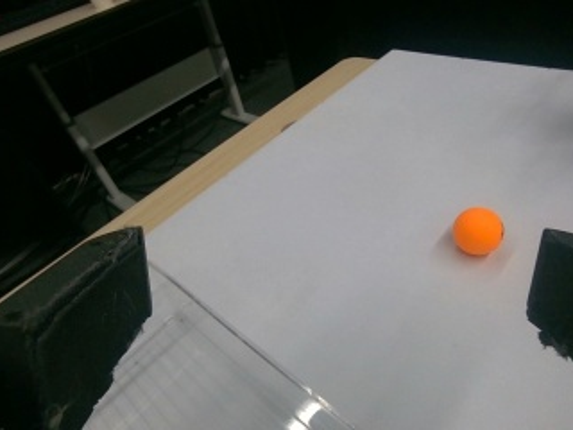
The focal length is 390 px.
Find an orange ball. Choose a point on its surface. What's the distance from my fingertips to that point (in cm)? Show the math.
Where the fingertips would meet: pixel (337, 240), depth ≈ 11.4 cm
Orange ball: pixel (478, 228), depth ≈ 31.6 cm
Ahead = object depth - fingertip depth = 31.6 - 11.4 = 20.2 cm
Right of the fingertips ≈ 13.3 cm
Down from the fingertips ≈ 0.3 cm
Total distance = √(ahead² + right² + down²) = √(20.2² + 13.3² + 0.3²) = 24.2 cm
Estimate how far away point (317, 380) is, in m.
0.287
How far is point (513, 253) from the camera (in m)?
0.335
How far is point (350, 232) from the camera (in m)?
0.391
